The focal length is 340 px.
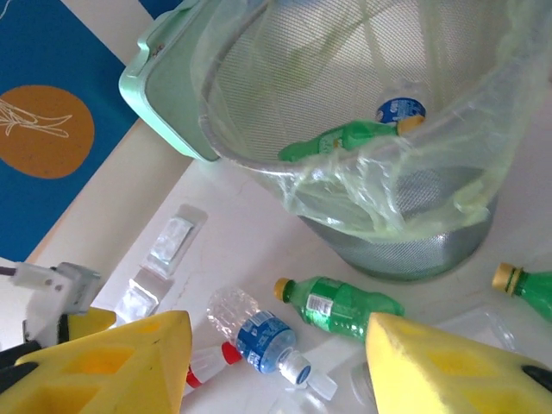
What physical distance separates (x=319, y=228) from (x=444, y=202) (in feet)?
0.38

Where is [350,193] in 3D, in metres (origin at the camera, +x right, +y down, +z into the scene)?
(0.043, -0.008, 0.190)

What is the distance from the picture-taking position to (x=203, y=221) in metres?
0.64

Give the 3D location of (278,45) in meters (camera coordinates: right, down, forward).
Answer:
(0.004, -0.177, 0.369)

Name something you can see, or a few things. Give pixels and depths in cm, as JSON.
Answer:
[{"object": "green bottle", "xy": [345, 138], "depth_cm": 31.2}]

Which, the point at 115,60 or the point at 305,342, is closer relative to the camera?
the point at 305,342

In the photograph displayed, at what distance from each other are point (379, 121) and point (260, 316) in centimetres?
27.5

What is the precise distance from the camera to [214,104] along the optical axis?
30.2 cm

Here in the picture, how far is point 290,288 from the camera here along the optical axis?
0.44 metres

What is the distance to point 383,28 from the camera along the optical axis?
1.191 feet

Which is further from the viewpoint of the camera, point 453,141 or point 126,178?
point 126,178

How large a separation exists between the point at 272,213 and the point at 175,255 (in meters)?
0.20

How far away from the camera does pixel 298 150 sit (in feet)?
1.11

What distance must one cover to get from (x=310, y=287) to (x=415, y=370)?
13.80 inches

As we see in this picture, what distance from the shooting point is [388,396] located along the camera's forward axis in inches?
3.06

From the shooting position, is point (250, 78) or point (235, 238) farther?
point (235, 238)

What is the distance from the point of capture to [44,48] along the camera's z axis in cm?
55.0

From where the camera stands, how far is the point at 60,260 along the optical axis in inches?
26.26
